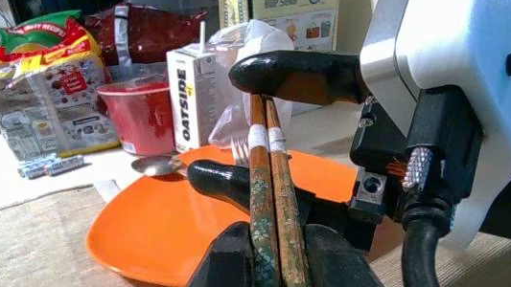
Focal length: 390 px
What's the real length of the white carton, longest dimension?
4.4 in
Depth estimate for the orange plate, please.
12.2 in
